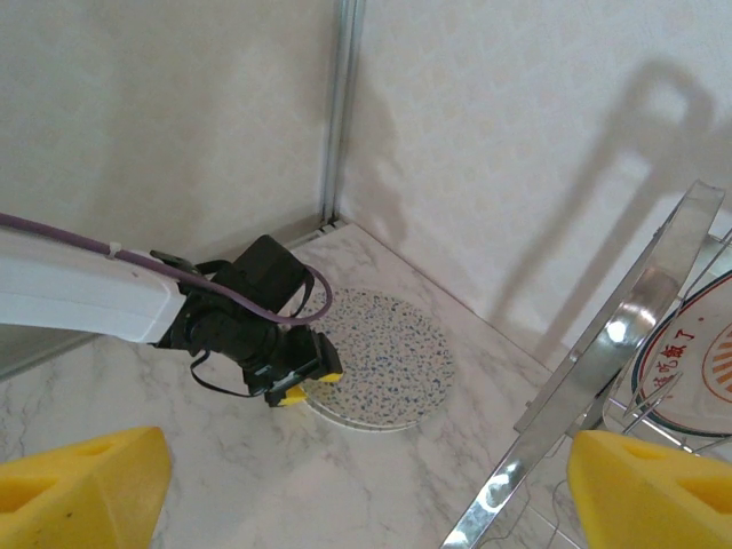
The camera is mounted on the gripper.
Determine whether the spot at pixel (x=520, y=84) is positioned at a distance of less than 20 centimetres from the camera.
No
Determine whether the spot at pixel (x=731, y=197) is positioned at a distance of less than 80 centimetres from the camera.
Yes
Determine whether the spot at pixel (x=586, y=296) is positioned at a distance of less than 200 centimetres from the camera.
Yes
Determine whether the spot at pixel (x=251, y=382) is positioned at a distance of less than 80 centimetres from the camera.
Yes
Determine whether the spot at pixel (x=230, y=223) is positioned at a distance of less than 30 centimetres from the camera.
No
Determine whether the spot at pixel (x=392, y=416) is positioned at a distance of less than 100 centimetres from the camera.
Yes
